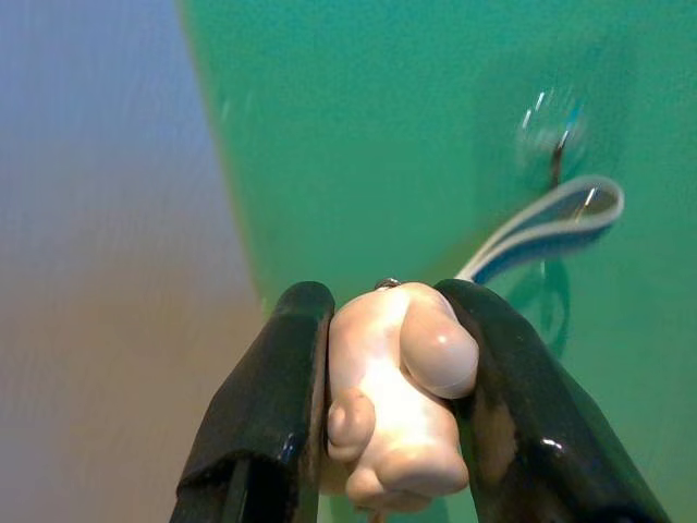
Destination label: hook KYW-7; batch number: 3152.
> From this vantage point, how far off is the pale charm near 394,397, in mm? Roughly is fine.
The camera sees the pale charm near 394,397 at a depth of 71 mm.
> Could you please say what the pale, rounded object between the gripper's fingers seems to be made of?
Glossy plastic or rubber
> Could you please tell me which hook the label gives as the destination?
The label gives hook KYW-7 as the destination.
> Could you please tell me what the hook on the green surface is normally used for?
It is normally used for hanging up small items.
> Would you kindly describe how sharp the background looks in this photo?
Blurry, with visible motion blur
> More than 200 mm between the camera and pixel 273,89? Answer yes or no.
No.
